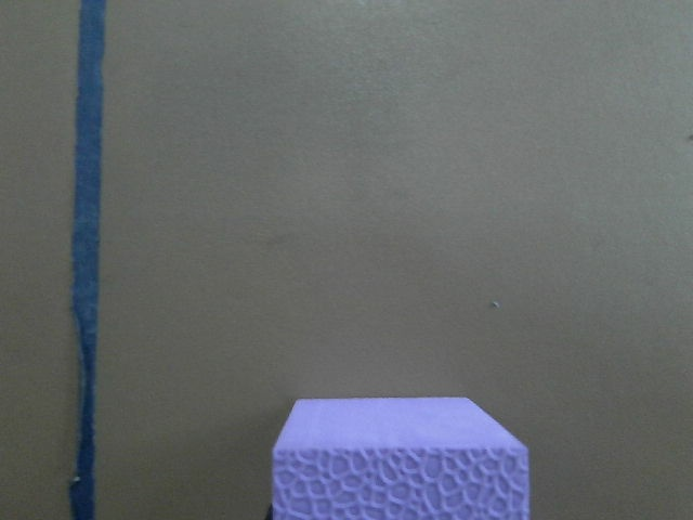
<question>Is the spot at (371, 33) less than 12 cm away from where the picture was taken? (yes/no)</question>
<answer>No.</answer>
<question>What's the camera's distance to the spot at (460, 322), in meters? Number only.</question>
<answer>0.183</answer>
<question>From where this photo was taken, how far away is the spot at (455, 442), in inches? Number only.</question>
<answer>4.9</answer>
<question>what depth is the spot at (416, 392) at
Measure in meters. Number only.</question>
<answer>0.180</answer>
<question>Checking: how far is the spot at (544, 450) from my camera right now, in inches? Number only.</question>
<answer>7.1</answer>
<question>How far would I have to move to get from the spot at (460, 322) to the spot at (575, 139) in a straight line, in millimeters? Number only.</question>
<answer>83</answer>
